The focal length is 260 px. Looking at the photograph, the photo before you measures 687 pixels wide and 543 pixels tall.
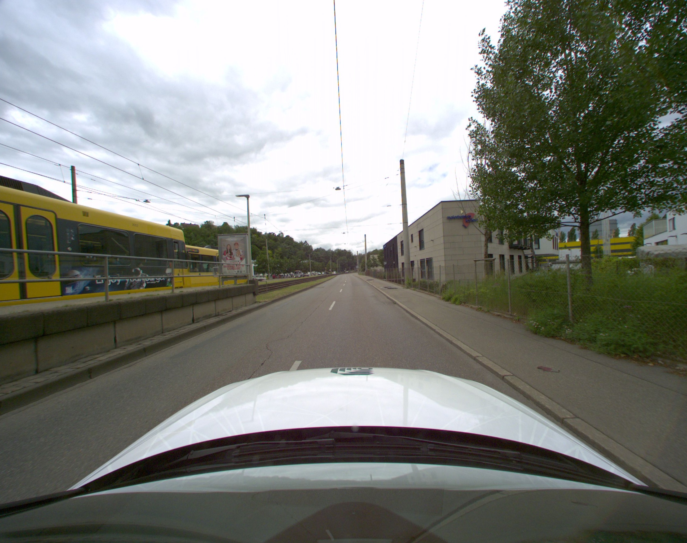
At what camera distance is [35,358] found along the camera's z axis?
3.68 m

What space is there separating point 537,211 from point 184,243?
1280cm

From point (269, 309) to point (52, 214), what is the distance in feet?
22.1

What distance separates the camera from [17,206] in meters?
5.54

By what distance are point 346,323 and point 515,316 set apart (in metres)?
4.59

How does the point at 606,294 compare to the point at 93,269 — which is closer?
the point at 606,294

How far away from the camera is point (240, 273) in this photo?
1219cm

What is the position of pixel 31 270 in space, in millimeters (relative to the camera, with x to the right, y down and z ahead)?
(-7045, 17, 5718)

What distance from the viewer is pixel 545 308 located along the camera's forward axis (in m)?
5.72

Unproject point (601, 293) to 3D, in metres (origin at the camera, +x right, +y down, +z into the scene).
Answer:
(5.80, 0.54, 5.89)

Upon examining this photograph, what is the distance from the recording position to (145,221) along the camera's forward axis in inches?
356

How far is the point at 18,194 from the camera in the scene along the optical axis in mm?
5589

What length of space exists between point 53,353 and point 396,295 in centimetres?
1372

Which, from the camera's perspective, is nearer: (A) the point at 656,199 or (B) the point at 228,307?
(A) the point at 656,199

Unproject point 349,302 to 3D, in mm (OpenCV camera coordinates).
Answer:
(76, 1589, 12613)

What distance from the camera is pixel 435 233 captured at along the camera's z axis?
83.6 feet

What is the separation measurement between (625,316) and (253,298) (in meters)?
11.6

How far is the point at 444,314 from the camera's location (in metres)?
8.37

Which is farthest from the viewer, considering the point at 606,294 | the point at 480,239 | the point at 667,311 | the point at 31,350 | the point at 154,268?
the point at 480,239

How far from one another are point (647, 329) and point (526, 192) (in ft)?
10.8

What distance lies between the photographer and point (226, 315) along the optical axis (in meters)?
8.69

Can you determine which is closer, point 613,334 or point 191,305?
point 613,334

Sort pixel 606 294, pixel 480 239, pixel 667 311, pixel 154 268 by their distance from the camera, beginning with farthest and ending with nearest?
pixel 480 239, pixel 154 268, pixel 606 294, pixel 667 311
